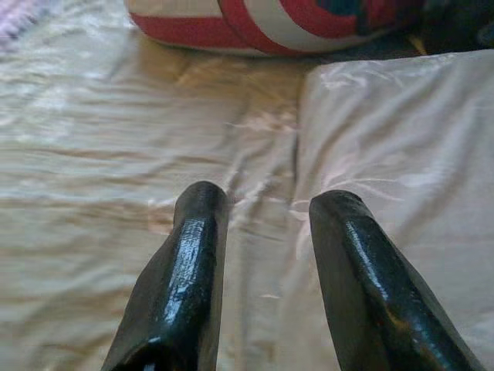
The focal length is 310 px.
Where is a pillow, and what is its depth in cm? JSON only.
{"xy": [279, 27], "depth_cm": 56.7}
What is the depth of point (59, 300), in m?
0.365
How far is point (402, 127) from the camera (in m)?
0.386
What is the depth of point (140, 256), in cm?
39.7
